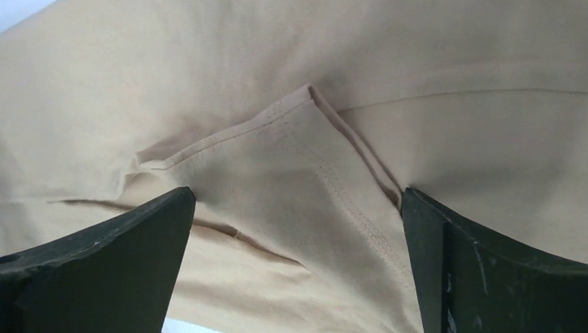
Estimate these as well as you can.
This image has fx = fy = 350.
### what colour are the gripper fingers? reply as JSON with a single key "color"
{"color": "black"}

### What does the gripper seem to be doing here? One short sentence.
It looks like it's handling or folding a piece of cloth, possibly a garment.

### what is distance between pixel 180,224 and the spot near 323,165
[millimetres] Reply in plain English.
Close to 64 millimetres.

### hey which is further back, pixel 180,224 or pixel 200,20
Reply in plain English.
That would be pixel 200,20.

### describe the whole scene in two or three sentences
A close-up of beige fabric with stitched seams and a turned-over flap in the middle. Two dark gripper fingers come in from the lower left and lower right, on either side of the flap. A pale surface shows at the upper-left corner and along the bottom edge.

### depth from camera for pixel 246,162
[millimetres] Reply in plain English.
Approximately 169 millimetres.

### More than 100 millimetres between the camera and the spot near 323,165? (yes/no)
yes

